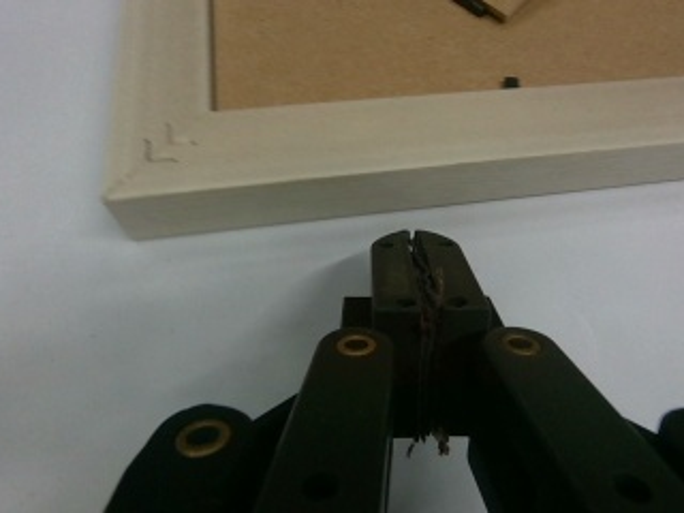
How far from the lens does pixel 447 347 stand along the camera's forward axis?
79 mm

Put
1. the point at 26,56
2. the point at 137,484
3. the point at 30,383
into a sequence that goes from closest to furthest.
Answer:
the point at 137,484 → the point at 30,383 → the point at 26,56

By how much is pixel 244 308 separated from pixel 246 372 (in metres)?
0.018

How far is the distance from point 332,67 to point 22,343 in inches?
5.26

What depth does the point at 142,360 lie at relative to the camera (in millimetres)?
124

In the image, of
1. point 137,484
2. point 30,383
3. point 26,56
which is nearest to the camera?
point 137,484

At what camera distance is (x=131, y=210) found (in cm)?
13.1

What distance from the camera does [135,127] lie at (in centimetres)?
13.9

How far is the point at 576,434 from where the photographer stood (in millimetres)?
53

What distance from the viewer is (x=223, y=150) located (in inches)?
5.32

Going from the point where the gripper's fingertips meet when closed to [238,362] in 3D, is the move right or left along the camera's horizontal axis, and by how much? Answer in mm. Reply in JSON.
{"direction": "left", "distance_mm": 43}

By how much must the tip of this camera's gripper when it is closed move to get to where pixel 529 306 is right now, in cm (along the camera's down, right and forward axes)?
(0.7, 3.9, 2.0)

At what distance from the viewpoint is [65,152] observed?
150 millimetres

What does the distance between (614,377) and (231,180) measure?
0.118 metres

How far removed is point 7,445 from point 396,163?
12.1 centimetres

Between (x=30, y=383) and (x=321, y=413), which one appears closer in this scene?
(x=321, y=413)

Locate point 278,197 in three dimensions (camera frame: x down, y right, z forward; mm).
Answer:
(-17, -18, 136)

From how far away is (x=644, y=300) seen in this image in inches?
5.26

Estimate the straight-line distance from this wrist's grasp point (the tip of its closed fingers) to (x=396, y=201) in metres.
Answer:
0.041

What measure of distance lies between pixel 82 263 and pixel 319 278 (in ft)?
0.222

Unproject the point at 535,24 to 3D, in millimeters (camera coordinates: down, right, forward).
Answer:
(-98, 82, 190)

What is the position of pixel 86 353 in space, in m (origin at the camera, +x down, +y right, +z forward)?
(0.025, -0.066, 0.124)

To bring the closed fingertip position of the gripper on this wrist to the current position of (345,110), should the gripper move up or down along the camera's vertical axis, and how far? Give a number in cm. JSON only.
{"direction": "up", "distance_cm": 5.0}

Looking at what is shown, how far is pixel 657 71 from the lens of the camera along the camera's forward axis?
180mm

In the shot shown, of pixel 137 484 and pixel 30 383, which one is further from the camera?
pixel 30 383

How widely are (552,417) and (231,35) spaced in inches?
7.00
